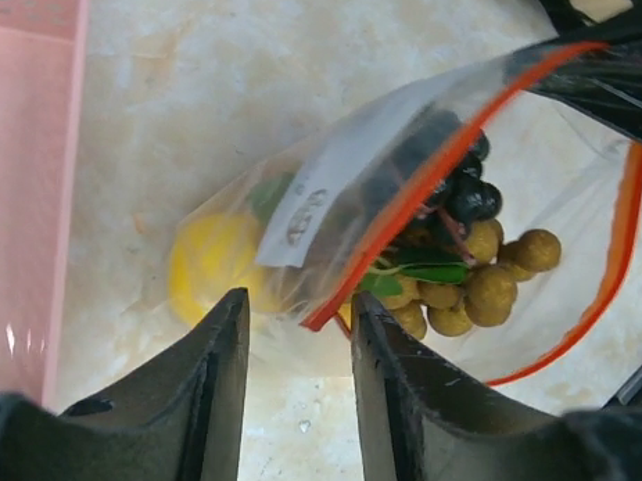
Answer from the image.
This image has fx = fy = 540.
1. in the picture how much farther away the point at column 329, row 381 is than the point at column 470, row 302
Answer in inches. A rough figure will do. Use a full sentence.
Seen from the camera, the point at column 329, row 381 lies further off than the point at column 470, row 302 by about 6 in.
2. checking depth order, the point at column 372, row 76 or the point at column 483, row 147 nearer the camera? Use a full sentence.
Depth-wise, of the point at column 372, row 76 and the point at column 483, row 147, the nearer is the point at column 483, row 147.
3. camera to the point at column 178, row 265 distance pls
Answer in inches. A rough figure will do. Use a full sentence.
The range from the camera to the point at column 178, row 265 is 13 in.
